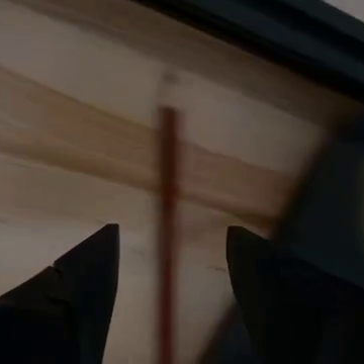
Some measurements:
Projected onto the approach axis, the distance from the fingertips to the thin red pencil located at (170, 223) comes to 32 millimeters.
